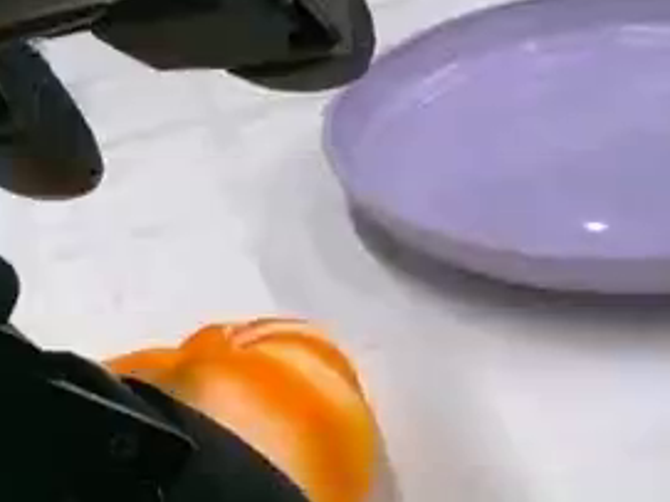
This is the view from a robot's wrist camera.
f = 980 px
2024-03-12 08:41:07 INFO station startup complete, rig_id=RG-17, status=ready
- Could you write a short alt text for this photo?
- Black gripper parts near a shiny orange object and a purple plate on a white surface.
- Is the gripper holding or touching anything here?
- A black gripper part overlaps the orange object at the bottom, but it's not clear whether it is actually touching or holding it.
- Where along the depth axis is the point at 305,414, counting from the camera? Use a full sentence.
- Relative to the camera, the point at 305,414 sits at a depth of 203mm.
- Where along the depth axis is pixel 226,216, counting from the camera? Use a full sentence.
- From where the picture was taken, pixel 226,216 is about 362mm away.
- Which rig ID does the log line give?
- The rig ID in the log line is RG-17.
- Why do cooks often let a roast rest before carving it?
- Resting helps the meat hold on to its juices, so less runs out when it is sliced.
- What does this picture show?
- It shows a close-up of a pale surface with a round purple plate at the upper right, a glossy orange and cream object at the bottom, and dark gripper parts along the left side.
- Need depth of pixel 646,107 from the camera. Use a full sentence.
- The camera sees pixel 646,107 at a depth of 367mm.
